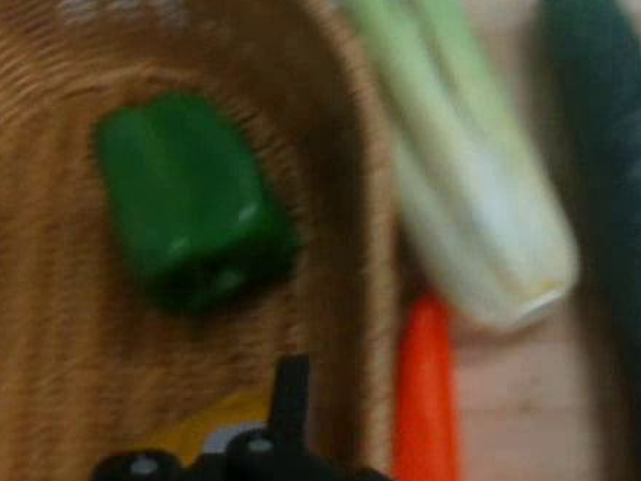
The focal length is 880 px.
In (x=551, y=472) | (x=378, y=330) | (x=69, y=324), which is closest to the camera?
(x=378, y=330)

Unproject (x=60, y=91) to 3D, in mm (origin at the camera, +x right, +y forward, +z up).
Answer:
(-116, 401, 67)

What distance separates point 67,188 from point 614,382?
23.9 centimetres

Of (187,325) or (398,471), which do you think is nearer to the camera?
(398,471)

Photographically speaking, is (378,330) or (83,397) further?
(83,397)

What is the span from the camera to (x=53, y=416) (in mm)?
363

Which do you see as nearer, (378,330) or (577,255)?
(378,330)

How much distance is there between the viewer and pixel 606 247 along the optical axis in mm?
328

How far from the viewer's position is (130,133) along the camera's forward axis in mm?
323

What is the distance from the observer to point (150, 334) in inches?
14.26

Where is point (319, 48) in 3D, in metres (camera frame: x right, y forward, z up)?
(0.000, 0.332, 0.073)

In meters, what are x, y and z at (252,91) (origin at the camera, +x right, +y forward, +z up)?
(-0.029, 0.383, 0.065)

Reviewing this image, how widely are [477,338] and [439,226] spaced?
46 millimetres

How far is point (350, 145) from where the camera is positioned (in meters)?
0.331

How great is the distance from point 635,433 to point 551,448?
31 mm

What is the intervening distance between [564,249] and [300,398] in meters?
0.203

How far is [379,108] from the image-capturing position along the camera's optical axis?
307 millimetres

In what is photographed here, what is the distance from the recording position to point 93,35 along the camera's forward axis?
396mm

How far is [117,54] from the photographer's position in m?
0.399

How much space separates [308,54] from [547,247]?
4.64 inches

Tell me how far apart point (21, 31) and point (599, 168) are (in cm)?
25.1

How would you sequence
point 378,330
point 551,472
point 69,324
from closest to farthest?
point 378,330 < point 551,472 < point 69,324

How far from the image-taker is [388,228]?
0.956 feet
